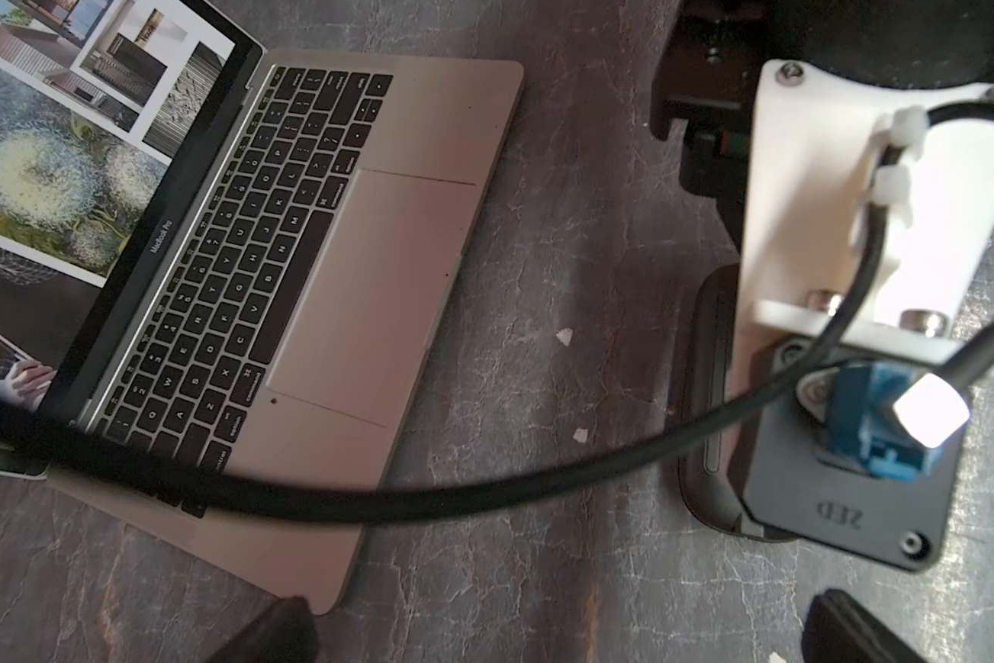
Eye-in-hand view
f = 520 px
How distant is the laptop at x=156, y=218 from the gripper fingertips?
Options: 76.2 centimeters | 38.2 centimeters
38.2 centimeters
